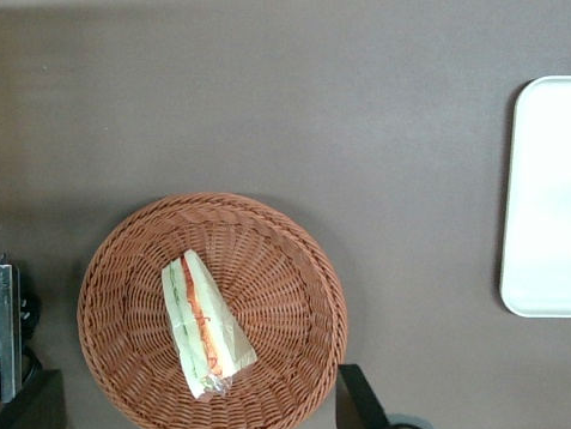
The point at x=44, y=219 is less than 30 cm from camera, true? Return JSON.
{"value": false}

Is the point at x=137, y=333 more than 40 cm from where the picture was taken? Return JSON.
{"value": true}

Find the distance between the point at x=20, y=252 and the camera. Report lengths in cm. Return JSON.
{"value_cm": 54.0}

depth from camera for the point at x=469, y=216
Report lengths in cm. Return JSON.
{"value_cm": 52.9}

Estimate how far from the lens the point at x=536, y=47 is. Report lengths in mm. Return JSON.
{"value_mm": 499}

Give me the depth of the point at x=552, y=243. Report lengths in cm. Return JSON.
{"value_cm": 53.1}

